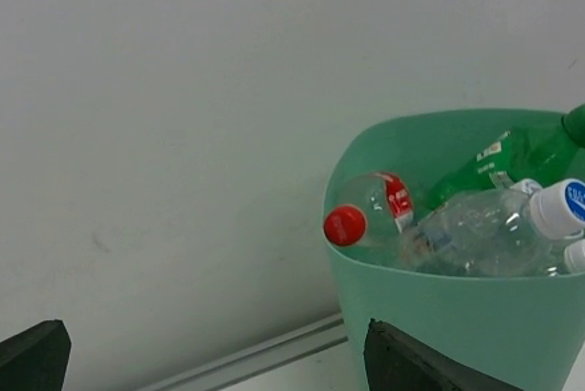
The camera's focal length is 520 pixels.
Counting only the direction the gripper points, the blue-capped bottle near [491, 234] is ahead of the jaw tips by 155 mm.
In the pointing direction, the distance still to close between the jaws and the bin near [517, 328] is 119 mm.
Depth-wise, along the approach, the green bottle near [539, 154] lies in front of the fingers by 260 mm.
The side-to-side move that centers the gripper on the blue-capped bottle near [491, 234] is 177 mm right.
